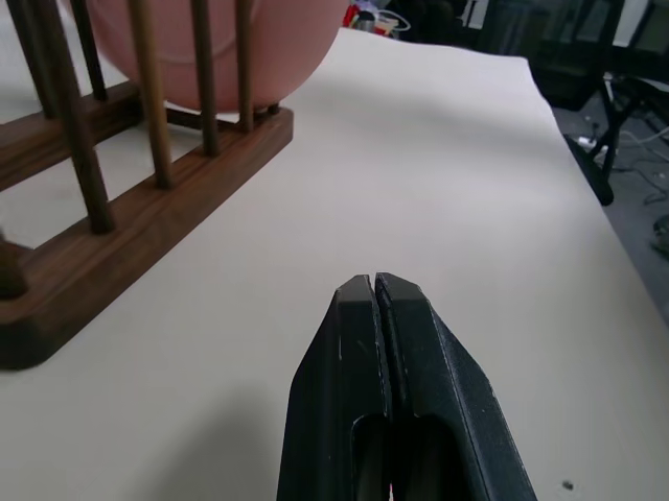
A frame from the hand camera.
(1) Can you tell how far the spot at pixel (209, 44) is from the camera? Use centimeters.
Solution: It's 17.3 centimeters away.
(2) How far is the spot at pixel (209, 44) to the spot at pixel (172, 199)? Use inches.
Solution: roughly 2.7 inches
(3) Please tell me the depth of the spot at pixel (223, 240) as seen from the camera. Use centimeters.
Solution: Roughly 17.9 centimeters from the viewpoint.
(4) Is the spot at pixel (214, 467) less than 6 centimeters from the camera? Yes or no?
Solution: No
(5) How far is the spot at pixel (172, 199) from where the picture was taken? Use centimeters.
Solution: Close to 16.7 centimeters.
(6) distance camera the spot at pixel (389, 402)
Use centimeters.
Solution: Close to 6.1 centimeters.
